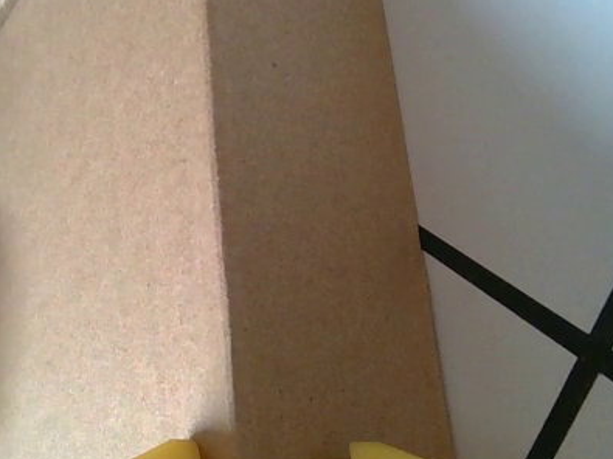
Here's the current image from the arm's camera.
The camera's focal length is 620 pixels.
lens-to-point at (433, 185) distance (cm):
12
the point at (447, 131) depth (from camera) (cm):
12
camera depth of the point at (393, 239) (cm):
12
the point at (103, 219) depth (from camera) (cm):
13
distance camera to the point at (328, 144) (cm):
12
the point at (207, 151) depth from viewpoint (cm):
10
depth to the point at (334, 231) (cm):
11
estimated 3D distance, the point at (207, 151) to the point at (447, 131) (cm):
5
